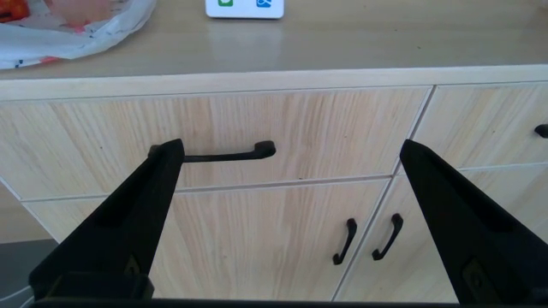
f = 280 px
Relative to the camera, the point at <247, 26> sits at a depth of 294 mm.
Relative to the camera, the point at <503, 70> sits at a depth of 259 mm.
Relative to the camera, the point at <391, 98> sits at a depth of 260 mm.
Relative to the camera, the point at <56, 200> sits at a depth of 300 mm.
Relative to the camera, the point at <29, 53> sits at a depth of 209 mm.
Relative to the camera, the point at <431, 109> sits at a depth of 278 mm.
